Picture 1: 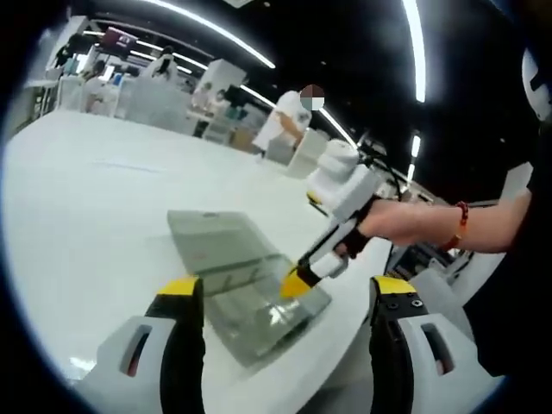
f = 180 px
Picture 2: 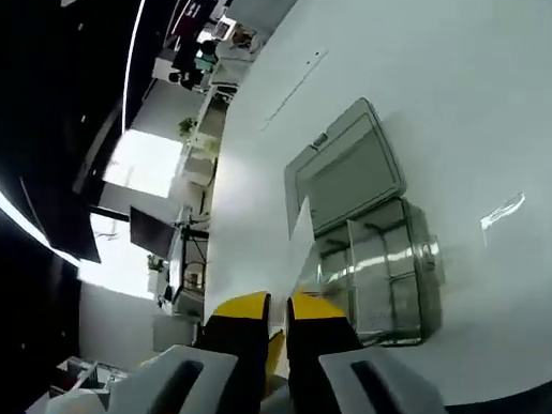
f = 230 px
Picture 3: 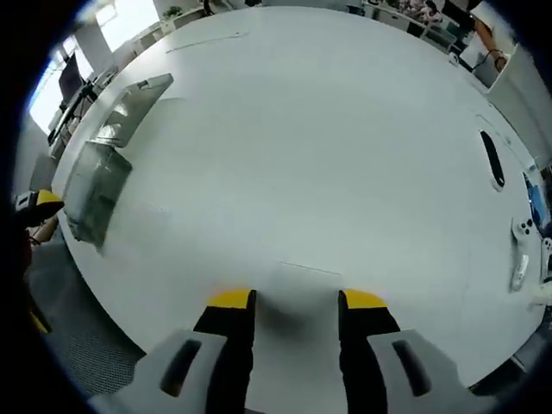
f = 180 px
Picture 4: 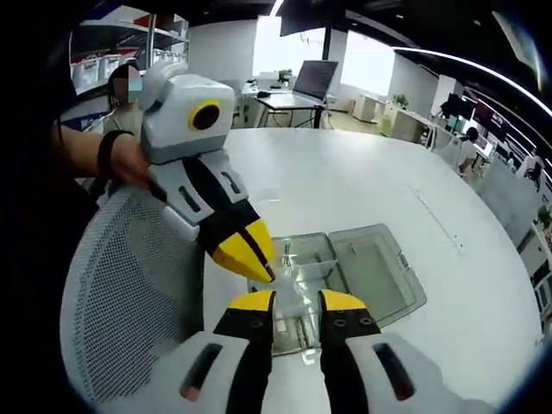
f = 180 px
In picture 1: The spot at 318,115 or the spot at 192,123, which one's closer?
spot at 192,123

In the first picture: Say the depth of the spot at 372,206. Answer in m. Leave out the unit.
0.19

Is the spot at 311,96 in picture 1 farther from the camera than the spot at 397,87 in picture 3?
yes

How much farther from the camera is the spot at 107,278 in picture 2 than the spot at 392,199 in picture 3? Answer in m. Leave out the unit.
3.13

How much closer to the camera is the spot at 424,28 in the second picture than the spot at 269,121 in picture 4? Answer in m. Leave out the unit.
1.84

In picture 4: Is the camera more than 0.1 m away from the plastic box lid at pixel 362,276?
yes

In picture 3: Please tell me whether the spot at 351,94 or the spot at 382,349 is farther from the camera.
spot at 351,94

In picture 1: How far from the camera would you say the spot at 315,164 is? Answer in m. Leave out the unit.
1.44

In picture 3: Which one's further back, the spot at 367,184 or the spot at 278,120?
spot at 278,120

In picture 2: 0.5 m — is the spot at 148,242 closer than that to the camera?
no

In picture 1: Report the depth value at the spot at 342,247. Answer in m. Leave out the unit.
0.18

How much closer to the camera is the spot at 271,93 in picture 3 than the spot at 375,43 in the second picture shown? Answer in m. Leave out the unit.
0.07

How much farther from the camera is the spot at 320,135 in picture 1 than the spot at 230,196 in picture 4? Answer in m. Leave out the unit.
1.14

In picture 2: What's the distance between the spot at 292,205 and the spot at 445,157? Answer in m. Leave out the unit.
0.20

